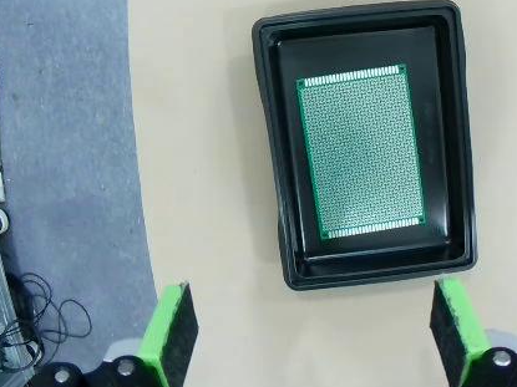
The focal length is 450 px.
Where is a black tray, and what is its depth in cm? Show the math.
Pixel: (414, 34)
Edges: (354, 6), (384, 280)
Size in pixels = √((384 − 354)² + (280 − 6)²) = 276 px
Actual size ≈ 19.2 cm
Distance from the camera = focal length × actual size ÷ size in pixels = 450 × 19.2 ÷ 276 = 31.3 cm
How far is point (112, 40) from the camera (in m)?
1.157
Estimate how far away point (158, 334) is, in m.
0.109
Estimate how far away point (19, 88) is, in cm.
117.4
